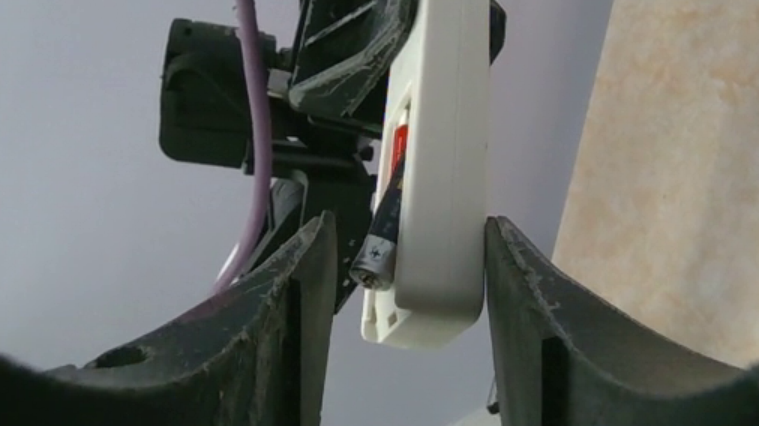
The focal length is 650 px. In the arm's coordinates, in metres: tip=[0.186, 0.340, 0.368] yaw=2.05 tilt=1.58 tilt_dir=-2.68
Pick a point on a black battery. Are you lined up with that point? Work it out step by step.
Black battery: at (378, 234)
Where the gripper would land, going straight down: (410, 230)
Error right in the picture ≈ -0.005 m
Error up in the picture ≈ 0.001 m
Picture right, in the arm's axes = (cos(yaw), sin(yaw)) = (cos(2.05), sin(2.05)) = (-0.461, 0.887)
Picture up, in the arm's axes = (-sin(yaw), cos(yaw)) = (-0.887, -0.461)
Move = error right × picture right + error up × picture up = -0.005 × (-0.461, 0.887) + 0.001 × (-0.887, -0.461) = (0.001, -0.005) m
New position = tip + move = (0.186, 0.340) + (0.001, -0.005) = (0.187, 0.335) m
Distance to move = √(0.001² + (-0.005)²) = 0.005 m
Lined up (within 0.02 m)? 0.005 < 0.02, so yes
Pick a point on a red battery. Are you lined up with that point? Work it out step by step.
Red battery: at (401, 147)
Where the gripper would land, going straight down: (410, 230)
Error right in the picture ≈ -0.002 m
Error up in the picture ≈ 0.026 m
Picture right, in the arm's axes = (cos(yaw), sin(yaw)) = (cos(2.05), sin(2.05)) = (-0.461, 0.887)
Picture up, in the arm's axes = (-sin(yaw), cos(yaw)) = (-0.887, -0.461)
Move = error right × picture right + error up × picture up = -0.002 × (-0.461, 0.887) + 0.026 × (-0.887, -0.461) = (-0.022, -0.014) m
New position = tip + move = (0.186, 0.340) + (-0.022, -0.014) = (0.164, 0.326) m
Distance to move = √((-0.022)² + (-0.014)²) = 0.026 m
Lined up (within 0.02 m)? 0.026 ≥ 0.02, so no
